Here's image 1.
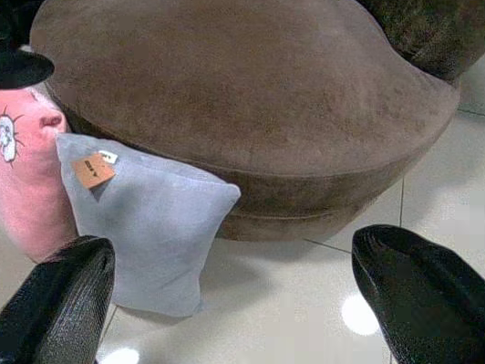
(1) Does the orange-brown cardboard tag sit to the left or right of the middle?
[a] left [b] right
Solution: [a]
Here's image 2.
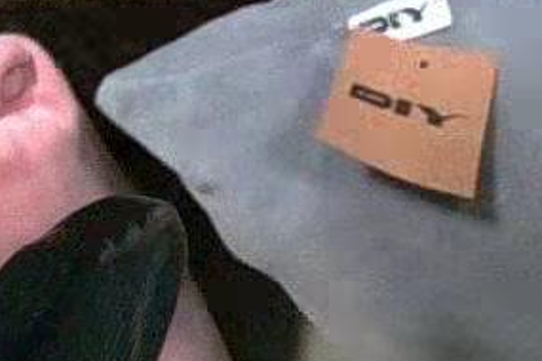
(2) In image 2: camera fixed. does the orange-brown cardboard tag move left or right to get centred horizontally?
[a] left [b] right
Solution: [a]
